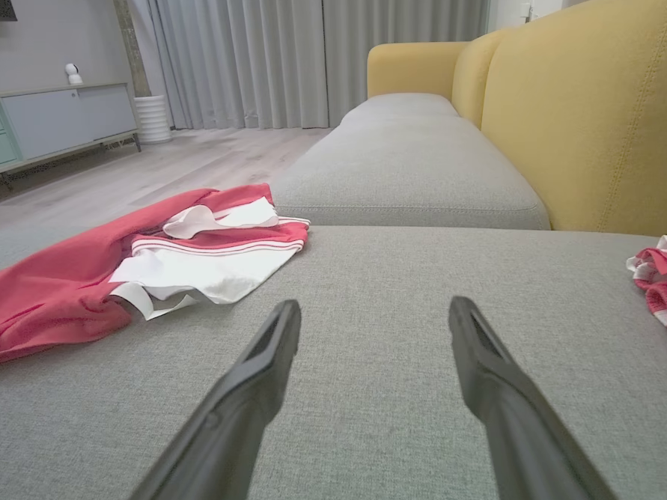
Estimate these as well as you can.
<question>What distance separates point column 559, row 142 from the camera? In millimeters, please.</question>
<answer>661</answer>
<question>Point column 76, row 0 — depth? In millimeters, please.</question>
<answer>2888</answer>
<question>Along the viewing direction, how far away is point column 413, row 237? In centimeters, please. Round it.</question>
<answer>42</answer>
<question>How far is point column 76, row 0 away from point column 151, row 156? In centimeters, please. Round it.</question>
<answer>121</answer>
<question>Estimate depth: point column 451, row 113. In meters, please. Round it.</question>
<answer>1.72</answer>
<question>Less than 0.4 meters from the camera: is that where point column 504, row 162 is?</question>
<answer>No</answer>
